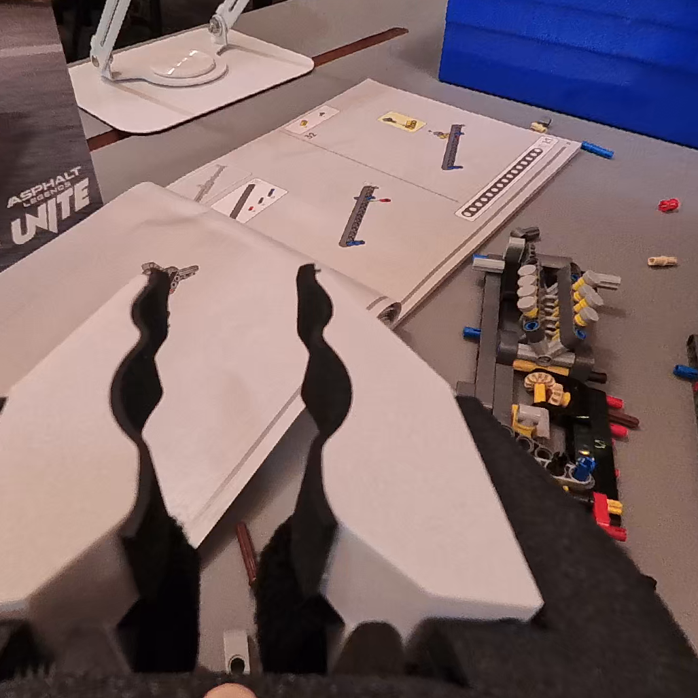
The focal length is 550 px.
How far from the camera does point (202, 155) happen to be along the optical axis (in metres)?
0.404

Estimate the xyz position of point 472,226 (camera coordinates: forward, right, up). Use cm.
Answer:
(36.7, 7.1, 7.9)

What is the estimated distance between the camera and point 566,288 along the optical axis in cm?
29.0

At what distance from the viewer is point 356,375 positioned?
0.334ft

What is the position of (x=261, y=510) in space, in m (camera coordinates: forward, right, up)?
(0.220, -0.038, -0.064)

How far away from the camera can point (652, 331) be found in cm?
32.5

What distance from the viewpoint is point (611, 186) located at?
16.83 inches

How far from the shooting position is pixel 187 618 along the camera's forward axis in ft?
0.603

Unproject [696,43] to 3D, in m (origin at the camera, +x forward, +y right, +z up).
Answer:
(0.429, 0.228, 0.212)

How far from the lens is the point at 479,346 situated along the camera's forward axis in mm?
289

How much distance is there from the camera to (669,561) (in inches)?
9.29

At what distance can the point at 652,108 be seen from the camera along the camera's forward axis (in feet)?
1.542
